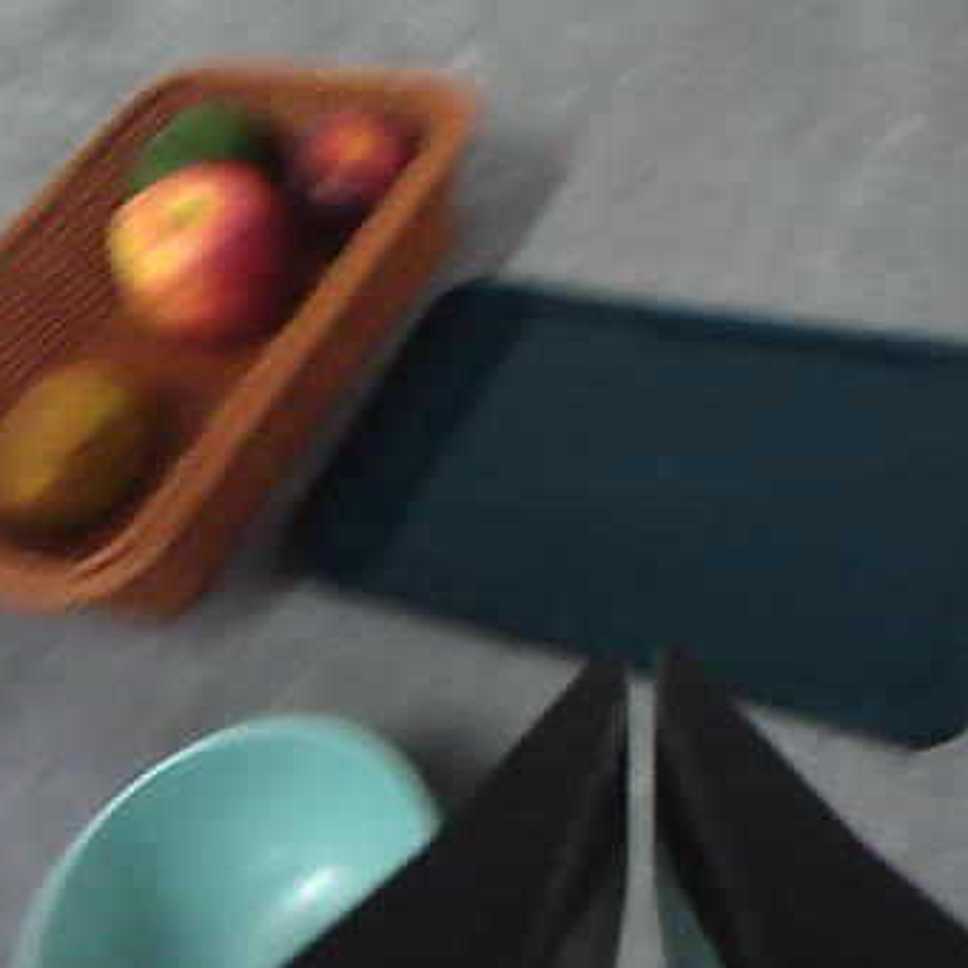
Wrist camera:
The flat dark teal tray @ (696,488) is fixed in place; which horizontal direction should the golden oval fruit be shifted to reach it?
[A] left
[B] right
Answer:
B
Would moving the gripper ahead by 8.6 inches carry its fingertips past the golden oval fruit?
[A] Yes
[B] No
Answer:
B
